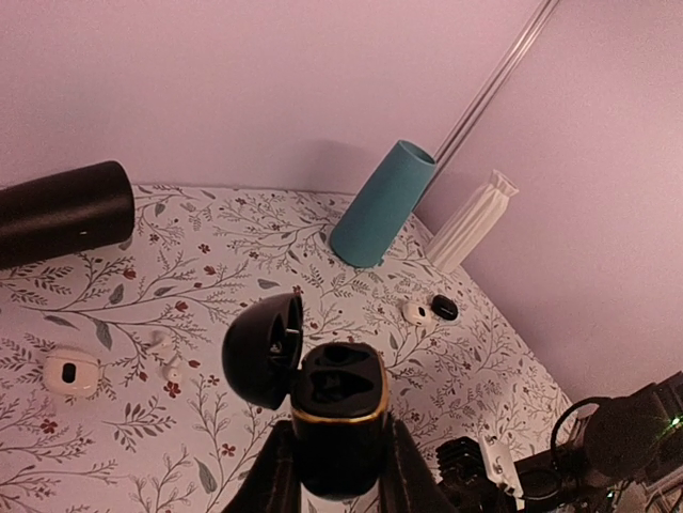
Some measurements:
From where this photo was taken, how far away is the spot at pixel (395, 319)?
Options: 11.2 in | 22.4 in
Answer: 22.4 in
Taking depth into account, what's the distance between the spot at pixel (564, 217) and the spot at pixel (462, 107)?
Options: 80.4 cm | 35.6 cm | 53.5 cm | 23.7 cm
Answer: 35.6 cm
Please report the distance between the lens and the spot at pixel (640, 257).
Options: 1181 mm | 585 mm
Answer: 585 mm
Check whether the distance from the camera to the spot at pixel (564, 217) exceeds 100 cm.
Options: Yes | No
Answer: No
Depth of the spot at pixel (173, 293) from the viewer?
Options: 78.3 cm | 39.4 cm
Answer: 39.4 cm
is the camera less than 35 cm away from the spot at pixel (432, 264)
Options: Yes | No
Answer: No
